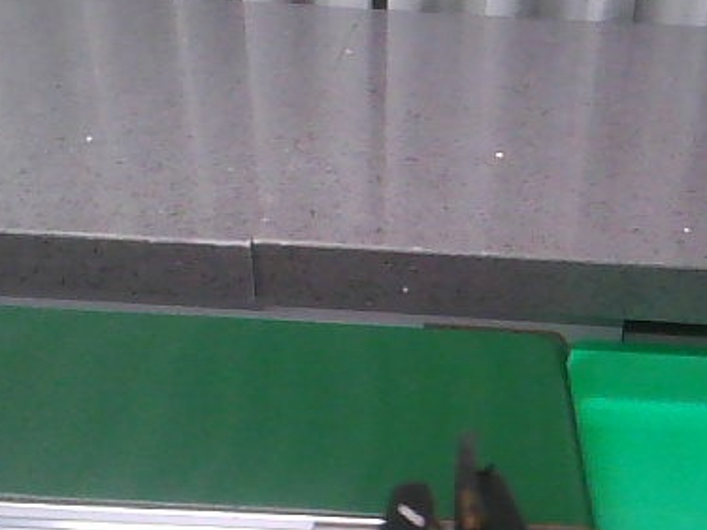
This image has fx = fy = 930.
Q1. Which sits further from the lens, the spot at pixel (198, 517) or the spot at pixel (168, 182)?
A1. The spot at pixel (168, 182)

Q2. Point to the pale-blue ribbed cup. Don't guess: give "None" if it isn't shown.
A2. None

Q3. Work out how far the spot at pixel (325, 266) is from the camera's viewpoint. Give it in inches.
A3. 21.6 inches

